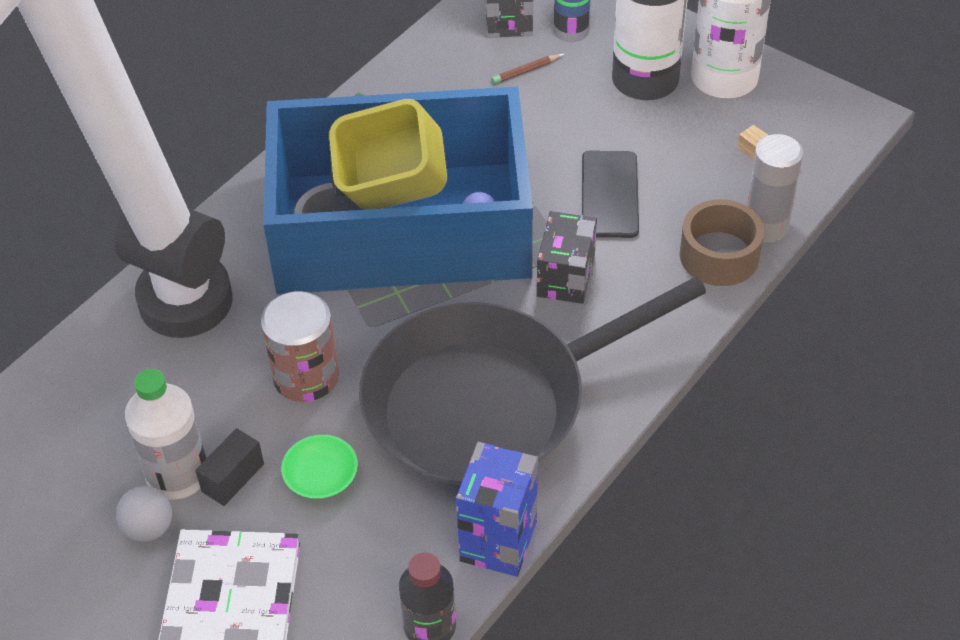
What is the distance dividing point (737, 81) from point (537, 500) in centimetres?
66.8

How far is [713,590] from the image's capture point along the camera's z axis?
7.530 feet

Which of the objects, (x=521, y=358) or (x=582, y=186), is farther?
(x=582, y=186)

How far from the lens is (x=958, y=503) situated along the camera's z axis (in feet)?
7.81

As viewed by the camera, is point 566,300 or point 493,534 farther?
point 566,300

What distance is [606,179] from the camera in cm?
193.7

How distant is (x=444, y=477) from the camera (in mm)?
1622

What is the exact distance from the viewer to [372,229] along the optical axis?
5.795 ft

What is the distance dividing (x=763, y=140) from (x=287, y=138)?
0.57 m

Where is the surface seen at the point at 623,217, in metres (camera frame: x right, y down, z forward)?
(0.173, -0.123, 1.897)

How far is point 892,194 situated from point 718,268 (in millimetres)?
1087

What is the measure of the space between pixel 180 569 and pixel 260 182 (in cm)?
56.0

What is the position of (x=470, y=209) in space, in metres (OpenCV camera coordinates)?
(-0.011, -0.123, 1.757)

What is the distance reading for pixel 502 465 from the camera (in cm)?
153.8

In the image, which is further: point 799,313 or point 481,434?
point 799,313

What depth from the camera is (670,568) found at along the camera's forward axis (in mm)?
2320

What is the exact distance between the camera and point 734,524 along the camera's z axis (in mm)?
2365
